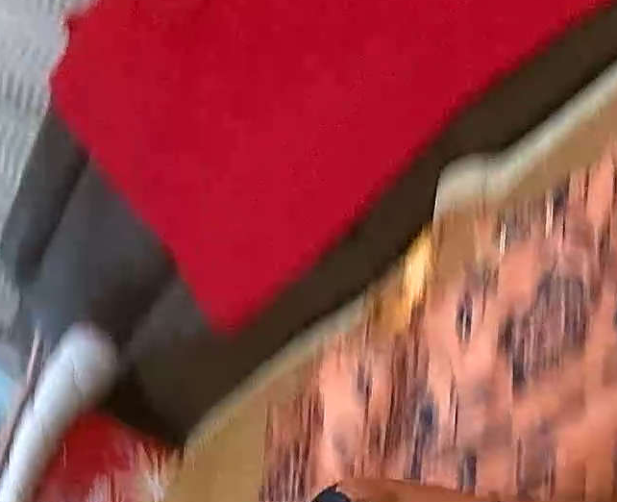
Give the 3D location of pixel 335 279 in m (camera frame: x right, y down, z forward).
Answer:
(0.033, 0.034, 0.711)

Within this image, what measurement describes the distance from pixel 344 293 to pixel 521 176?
11.31 inches

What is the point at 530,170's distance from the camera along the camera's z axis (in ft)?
1.603

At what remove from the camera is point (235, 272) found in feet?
2.506

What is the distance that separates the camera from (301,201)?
67.7 centimetres

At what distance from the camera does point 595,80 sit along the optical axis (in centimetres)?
47.6

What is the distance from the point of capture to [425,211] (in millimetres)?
622

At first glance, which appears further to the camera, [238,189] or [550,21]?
[238,189]

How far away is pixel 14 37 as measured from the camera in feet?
3.172

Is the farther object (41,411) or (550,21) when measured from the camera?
(41,411)

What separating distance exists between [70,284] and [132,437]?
0.287 meters

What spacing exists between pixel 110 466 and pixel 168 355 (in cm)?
23.3

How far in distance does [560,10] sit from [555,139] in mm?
120

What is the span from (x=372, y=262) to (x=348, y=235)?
1.63 inches

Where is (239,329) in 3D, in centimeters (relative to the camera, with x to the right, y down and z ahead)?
(-9.5, 10.7, 80.6)

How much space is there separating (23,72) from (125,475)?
30.53 inches

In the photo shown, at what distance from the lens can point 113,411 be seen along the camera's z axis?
969mm

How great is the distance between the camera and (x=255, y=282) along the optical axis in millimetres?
758

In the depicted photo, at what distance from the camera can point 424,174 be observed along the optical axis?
603 mm

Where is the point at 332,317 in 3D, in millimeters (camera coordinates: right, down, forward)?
(29, 83, 731)

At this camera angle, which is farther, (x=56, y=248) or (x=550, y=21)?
(x=56, y=248)
